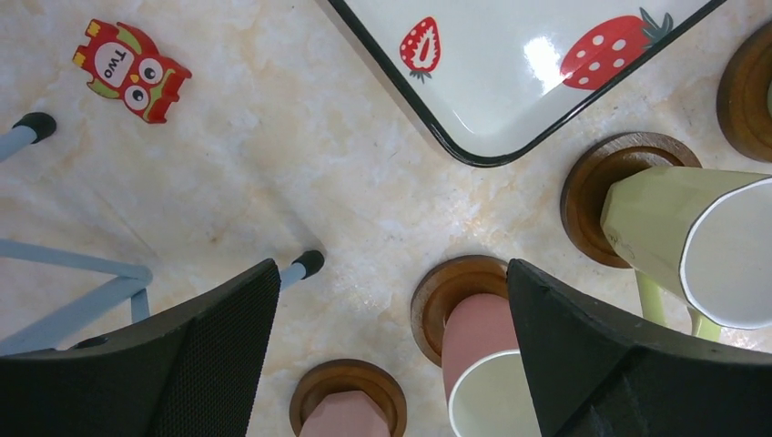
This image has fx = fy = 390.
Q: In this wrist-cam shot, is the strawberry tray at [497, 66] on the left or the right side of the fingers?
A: right
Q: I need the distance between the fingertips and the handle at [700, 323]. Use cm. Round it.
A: 20 centimeters
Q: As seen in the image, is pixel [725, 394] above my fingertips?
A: no
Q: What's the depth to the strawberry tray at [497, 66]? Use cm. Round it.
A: 29 centimeters
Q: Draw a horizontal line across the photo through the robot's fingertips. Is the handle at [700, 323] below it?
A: yes
